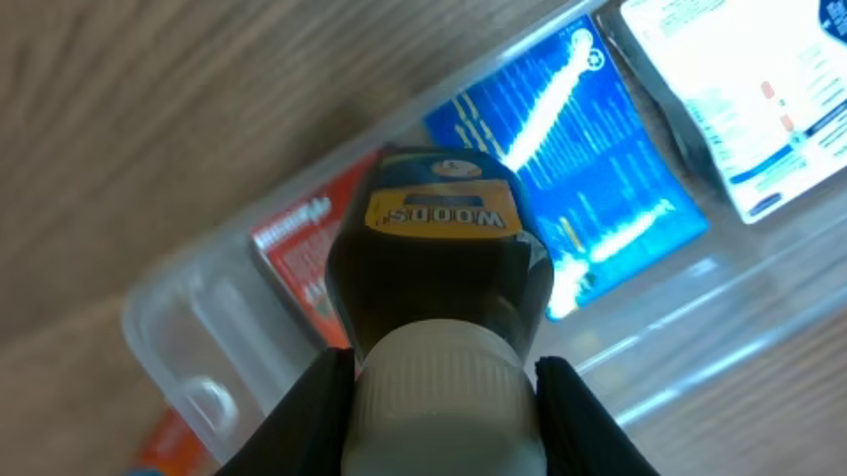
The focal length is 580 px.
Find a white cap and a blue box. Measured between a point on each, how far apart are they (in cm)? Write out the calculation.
White cap: at (443, 409), depth ≈ 7.7 cm
Blue box: at (592, 161), depth ≈ 24.0 cm
Offset in the image plane ≈ 7.3 cm
Depth offset = 24.0 - 7.7 = 16.3 cm
Straight-line distance = √(offset in the image plane² + depth offset²) = √(7.3² + 16.3²) = 17.9 cm
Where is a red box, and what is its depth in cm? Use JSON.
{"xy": [295, 240], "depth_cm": 24.9}
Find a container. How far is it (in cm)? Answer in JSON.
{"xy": [177, 335], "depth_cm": 30.1}
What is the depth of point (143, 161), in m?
0.282
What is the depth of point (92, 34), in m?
0.269
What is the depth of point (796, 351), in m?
0.305
